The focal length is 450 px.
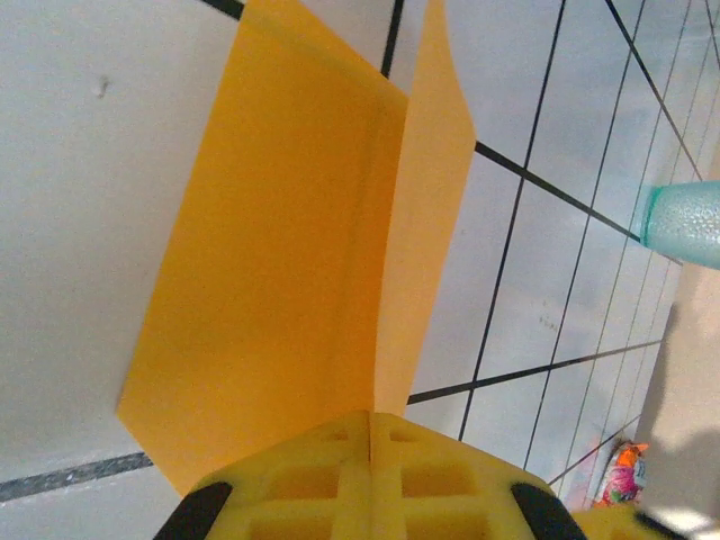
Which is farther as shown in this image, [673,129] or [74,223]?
[673,129]

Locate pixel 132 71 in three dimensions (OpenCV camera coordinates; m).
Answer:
(-0.042, -0.037, 0.081)

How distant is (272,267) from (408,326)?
0.217 ft

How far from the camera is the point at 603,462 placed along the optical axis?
473 millimetres

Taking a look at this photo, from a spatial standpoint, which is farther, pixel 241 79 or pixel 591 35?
pixel 591 35

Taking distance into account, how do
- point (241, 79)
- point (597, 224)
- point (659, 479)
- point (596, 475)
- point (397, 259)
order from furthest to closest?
point (659, 479) → point (596, 475) → point (597, 224) → point (397, 259) → point (241, 79)

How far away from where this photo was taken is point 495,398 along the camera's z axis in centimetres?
23.0

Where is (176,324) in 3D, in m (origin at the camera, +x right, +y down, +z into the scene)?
(-0.040, 0.011, 0.098)

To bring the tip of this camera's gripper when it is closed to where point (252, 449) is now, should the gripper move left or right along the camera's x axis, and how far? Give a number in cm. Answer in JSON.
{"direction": "left", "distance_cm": 3.0}

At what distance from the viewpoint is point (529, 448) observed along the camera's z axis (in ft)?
0.94

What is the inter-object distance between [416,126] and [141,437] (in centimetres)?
11.3

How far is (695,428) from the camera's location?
59.4cm

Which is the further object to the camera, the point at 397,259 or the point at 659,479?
the point at 659,479

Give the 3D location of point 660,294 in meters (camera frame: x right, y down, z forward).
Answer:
(0.342, 0.024, 0.498)

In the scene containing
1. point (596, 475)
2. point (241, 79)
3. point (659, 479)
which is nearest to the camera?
point (241, 79)

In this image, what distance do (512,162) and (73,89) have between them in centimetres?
16.2

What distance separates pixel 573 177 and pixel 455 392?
0.14 meters

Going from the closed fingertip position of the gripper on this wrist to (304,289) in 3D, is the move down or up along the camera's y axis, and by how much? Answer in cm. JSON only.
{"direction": "up", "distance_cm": 3.0}

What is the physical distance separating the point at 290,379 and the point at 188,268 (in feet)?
0.15

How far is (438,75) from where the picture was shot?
14.2 cm

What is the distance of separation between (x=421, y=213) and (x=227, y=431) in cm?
9.0

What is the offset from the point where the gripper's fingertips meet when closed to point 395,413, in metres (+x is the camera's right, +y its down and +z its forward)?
(0.013, 0.018, 0.071)

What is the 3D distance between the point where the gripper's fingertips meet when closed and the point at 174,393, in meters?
0.04

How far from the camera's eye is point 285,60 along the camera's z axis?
10.3cm

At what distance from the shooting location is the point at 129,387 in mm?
94

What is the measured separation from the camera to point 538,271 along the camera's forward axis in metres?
0.23

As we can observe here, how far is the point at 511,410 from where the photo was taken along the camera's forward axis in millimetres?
250
